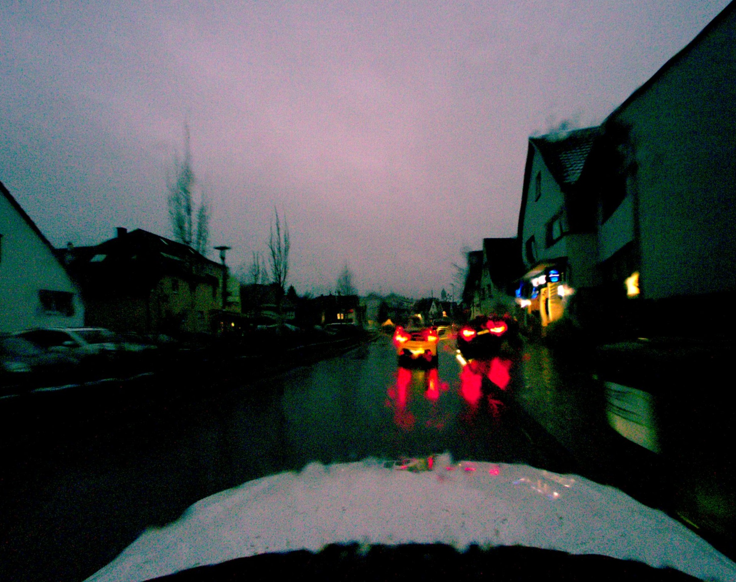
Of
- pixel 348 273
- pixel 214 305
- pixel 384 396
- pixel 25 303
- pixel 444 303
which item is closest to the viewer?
pixel 384 396

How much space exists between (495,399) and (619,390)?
4.40 m

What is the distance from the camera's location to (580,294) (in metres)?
13.5

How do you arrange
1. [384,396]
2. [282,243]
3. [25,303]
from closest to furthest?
[384,396] < [282,243] < [25,303]

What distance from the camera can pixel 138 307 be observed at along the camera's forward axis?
31.9 meters

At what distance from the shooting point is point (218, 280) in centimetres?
1508

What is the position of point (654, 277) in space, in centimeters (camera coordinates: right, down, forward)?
(733, -37, 866)

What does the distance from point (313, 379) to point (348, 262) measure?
854 inches

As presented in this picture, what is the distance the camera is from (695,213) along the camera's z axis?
8.51m

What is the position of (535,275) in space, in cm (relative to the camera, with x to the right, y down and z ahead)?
(893, -81, 1872)

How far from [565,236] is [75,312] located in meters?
26.4

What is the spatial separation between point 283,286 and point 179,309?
72.8ft

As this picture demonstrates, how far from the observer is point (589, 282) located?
44.8ft

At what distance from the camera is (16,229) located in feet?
68.1

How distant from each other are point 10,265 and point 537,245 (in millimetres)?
26396

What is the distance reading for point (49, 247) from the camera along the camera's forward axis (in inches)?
871

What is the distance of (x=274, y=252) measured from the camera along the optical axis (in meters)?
17.4

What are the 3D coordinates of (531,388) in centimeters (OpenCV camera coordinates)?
(363, 212, 759)

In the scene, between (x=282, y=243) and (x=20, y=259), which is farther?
(x=20, y=259)

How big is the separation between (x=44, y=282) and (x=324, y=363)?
17.1 m

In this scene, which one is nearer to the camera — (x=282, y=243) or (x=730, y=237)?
(x=730, y=237)

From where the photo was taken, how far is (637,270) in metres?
8.87

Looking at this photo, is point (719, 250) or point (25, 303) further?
point (25, 303)
